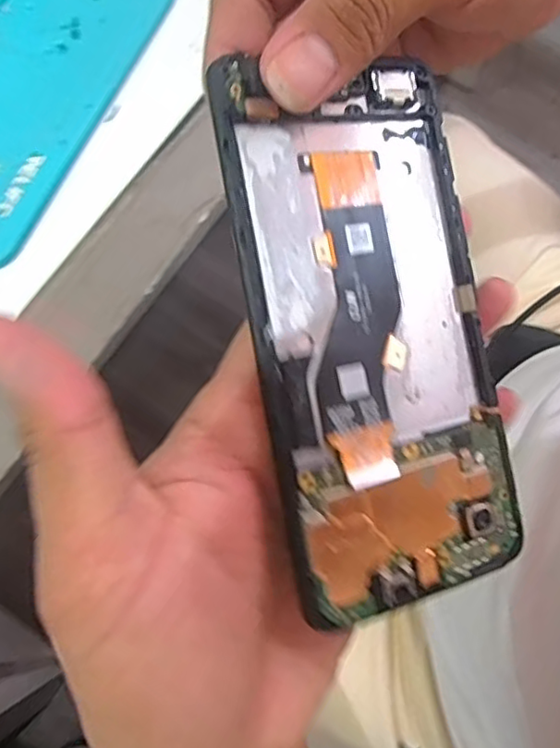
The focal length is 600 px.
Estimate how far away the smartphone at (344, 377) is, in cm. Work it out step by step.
Edges: (240, 53), (352, 626)
Physical span across the view ≈ 17.0 cm
Span in the image = √((352 - 240)² + (626 - 53)²) = 584 px
Distance = focal length · physical span / span in the image = 600 · 17.0 / 584 = 17.5 cm
